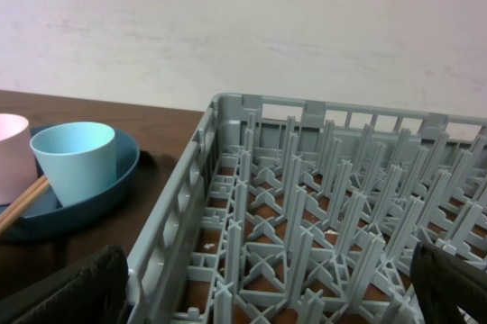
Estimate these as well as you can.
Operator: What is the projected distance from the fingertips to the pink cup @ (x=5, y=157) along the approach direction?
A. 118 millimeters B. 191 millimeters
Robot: B
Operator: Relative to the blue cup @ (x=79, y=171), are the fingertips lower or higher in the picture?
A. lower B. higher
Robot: A
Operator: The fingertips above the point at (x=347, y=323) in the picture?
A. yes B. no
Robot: A
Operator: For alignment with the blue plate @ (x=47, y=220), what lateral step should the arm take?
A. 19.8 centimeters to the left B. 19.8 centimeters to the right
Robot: A
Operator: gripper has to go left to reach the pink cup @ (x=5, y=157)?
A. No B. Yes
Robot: B
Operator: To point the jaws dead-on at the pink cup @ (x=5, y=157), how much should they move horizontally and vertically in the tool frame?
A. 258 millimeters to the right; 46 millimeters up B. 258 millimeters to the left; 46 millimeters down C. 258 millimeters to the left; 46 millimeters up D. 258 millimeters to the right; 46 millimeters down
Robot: B
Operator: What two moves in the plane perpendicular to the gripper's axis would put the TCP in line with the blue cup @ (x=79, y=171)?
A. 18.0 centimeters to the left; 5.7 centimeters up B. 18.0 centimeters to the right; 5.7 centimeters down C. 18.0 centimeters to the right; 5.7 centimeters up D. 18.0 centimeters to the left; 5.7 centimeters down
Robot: D
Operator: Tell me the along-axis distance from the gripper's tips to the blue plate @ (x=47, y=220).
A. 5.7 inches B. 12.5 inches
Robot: A
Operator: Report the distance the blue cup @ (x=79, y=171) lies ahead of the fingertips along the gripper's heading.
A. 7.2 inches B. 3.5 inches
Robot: A
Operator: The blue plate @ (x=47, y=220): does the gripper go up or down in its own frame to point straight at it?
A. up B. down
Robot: B
